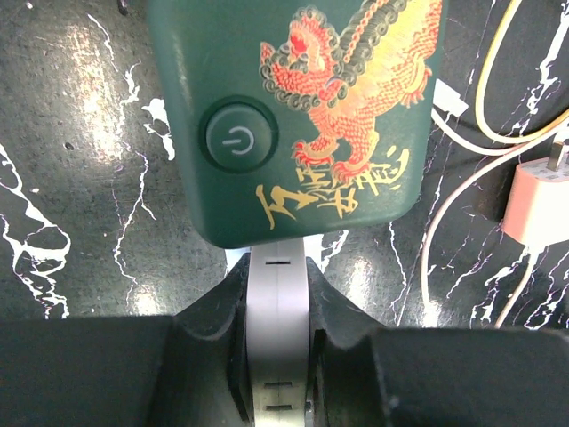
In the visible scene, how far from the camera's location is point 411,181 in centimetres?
8.2

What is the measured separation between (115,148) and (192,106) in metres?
0.100

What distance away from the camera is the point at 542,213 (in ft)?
0.615

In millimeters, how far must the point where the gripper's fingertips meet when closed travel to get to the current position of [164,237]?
64

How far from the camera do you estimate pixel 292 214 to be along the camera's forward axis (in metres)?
0.079

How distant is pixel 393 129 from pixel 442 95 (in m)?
0.101

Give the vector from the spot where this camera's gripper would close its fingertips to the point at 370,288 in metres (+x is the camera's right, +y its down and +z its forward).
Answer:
(0.056, 0.027, 0.074)

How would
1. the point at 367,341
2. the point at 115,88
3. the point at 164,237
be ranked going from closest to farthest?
the point at 367,341 → the point at 115,88 → the point at 164,237

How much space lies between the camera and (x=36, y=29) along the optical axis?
0.395ft

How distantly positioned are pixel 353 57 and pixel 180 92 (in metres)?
0.032

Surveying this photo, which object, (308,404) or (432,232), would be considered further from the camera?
(432,232)

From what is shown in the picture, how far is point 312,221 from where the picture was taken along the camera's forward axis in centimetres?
8.1

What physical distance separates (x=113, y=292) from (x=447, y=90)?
19.2 centimetres

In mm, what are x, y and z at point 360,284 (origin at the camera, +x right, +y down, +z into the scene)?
(47, 43, 220)

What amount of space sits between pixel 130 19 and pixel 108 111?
36mm

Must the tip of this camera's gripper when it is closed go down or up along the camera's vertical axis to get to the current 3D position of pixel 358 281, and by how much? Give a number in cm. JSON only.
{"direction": "down", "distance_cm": 2.1}

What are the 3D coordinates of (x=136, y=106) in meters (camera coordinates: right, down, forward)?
(-0.061, -0.045, 0.140)

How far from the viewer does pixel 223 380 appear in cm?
6.7

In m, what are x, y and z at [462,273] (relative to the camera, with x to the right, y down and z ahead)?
(0.121, 0.039, 0.236)

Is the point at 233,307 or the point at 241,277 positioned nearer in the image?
the point at 233,307

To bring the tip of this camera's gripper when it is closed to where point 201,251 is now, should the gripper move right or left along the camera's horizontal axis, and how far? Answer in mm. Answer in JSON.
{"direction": "left", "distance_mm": 42}

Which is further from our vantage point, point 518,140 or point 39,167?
point 518,140

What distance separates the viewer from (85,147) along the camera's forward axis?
143mm

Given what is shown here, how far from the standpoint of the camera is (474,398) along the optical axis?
0.100 feet

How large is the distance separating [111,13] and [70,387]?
0.442 feet

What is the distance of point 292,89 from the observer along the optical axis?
65 mm

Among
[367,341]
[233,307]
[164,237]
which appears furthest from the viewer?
[164,237]
